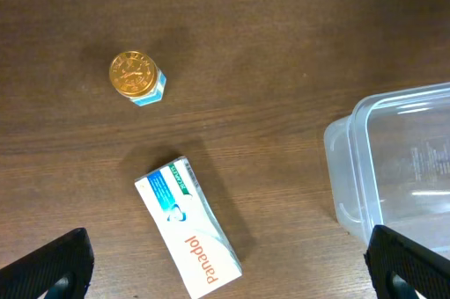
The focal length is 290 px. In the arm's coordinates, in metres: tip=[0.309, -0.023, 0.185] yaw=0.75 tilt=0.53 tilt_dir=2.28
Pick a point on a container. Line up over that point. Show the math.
Container: at (420, 146)
Going straight down, the gripper lands at: (226, 188)
Gap right in the image ~ 0.203 m
Gap up in the image ~ 0.045 m
Image right, in the arm's axes = (cos(yaw), sin(yaw)) = (cos(0.75), sin(0.75)) = (0.732, 0.682)
Image up, in the arm's axes = (-sin(yaw), cos(yaw)) = (-0.682, 0.732)
Move = gap right * image right + gap up * image up = 0.203 * (0.732, 0.682) + 0.045 * (-0.682, 0.732) = (0.118, 0.171) m
Goal = tip + move = (0.309, -0.023) + (0.118, 0.171) = (0.427, 0.148) m
Length of the move = sqrt(0.118**2 + 0.171**2) = 0.208 m
Lined up already (within 0.02 m)? 0.208 >= 0.02, so no
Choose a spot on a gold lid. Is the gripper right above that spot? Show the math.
Gold lid: at (135, 75)
Going straight down, the gripper lands at: (226, 188)
Gap right in the image ~ -0.079 m
Gap up in the image ~ 0.100 m
Image right, in the arm's axes = (cos(yaw), sin(yaw)) = (cos(0.75), sin(0.75)) = (0.732, 0.682)
Image up, in the arm's axes = (-sin(yaw), cos(yaw)) = (-0.682, 0.732)
Move = gap right * image right + gap up * image up = -0.079 * (0.732, 0.682) + 0.100 * (-0.682, 0.732) = (-0.126, 0.019) m
Goal = tip + move = (0.309, -0.023) + (-0.126, 0.019) = (0.183, -0.004) m
Length of the move = sqrt((-0.126)**2 + 0.019**2) = 0.127 m
Lined up (within 0.02 m)? 0.127 >= 0.02, so no
